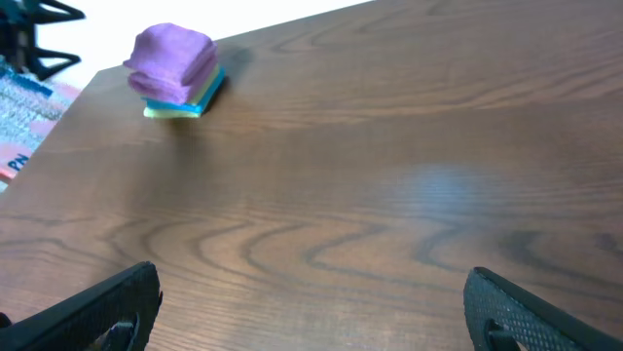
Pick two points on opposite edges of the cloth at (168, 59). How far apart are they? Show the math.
True size ≈ 11.4 cm
Edge pixels: (160, 79), (182, 27)
Size in pixels = √((182 − 160)² + (79 − 27)²) = 56 px
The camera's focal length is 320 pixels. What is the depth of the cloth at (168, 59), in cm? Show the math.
Distance from the camera = focal length × true size ÷ size in pixels = 320 × 11.4 ÷ 56 = 65.1 cm
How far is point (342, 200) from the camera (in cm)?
43.6
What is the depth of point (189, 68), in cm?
60.1
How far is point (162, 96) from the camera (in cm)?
62.8
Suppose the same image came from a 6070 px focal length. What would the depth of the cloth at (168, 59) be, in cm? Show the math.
Distance from the camera = focal length × true size ÷ size in pixels = 6070 × 11.4 ÷ 56 = 1235.7 cm
